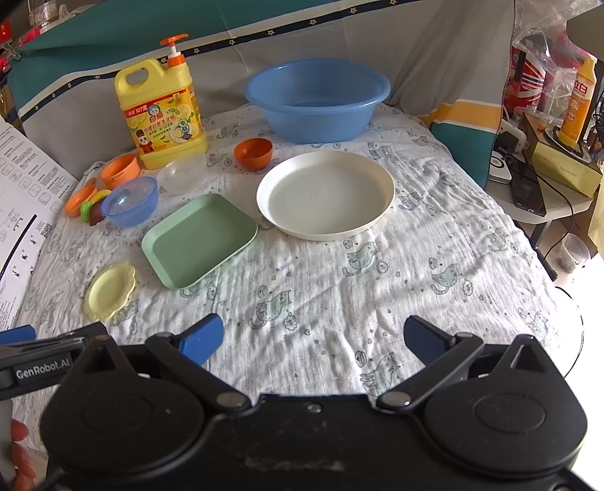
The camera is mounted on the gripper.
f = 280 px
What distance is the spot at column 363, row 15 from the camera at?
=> 17.2in
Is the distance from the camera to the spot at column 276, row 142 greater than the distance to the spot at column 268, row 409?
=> yes
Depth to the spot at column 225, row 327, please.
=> 10.5in
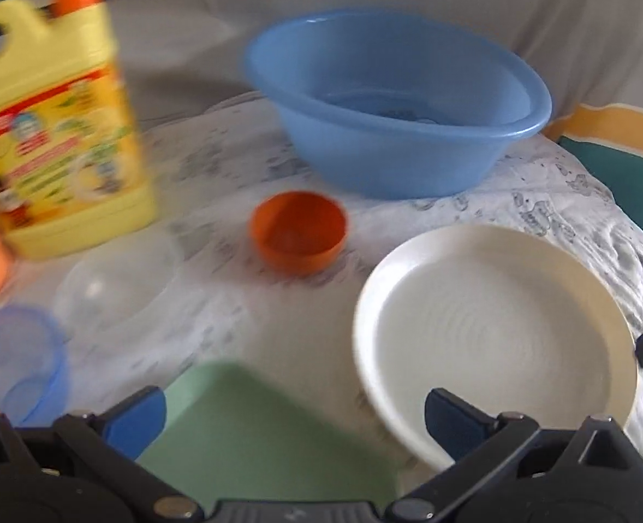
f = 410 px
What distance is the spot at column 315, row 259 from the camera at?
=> 9.9in
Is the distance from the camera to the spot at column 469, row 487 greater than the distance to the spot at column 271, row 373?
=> no
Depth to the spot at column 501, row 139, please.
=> 9.7in
